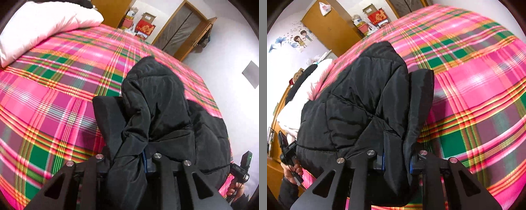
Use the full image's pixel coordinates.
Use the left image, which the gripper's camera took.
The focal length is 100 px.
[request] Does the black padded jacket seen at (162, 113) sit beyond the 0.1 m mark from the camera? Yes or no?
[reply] Yes.
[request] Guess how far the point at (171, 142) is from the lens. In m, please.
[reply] 0.113
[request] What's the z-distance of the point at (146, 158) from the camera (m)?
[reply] 0.079
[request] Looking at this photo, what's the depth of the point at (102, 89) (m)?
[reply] 0.243
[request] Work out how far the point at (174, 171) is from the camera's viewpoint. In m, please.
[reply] 0.064
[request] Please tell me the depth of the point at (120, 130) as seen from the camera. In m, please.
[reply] 0.108
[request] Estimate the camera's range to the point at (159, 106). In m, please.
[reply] 0.127
